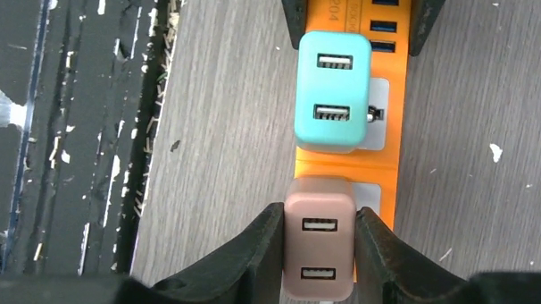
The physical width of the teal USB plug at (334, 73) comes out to 1 inch.
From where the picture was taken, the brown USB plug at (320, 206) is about 5 inches away.
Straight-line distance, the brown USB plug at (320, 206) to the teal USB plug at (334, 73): 2 inches.
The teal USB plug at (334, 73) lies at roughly 5 inches from the camera.
